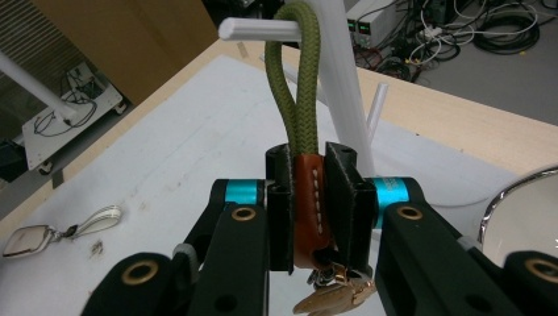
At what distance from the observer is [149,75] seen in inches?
69.95

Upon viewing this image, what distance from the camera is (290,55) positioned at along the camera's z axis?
18.89 inches

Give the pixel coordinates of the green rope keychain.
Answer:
(294,79)

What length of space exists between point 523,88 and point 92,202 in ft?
4.29

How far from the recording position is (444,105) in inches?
12.82

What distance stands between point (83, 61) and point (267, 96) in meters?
2.30

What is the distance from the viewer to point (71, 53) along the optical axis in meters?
2.15

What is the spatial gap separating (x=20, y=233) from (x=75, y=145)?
169.4cm

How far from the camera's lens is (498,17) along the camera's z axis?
3.907 feet

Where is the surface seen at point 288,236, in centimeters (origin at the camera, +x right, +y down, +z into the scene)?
(0.3, 2.2, 8.1)

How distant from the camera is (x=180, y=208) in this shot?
1.136 feet

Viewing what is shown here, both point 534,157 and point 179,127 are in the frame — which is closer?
point 534,157

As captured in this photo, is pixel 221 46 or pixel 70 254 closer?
pixel 70 254

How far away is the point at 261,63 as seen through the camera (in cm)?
49.7

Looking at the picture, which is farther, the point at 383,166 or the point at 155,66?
the point at 155,66

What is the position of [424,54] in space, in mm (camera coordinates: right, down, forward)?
(639, -454, 1240)

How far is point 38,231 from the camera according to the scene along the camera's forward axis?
39.1cm

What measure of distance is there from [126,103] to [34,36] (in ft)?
2.94
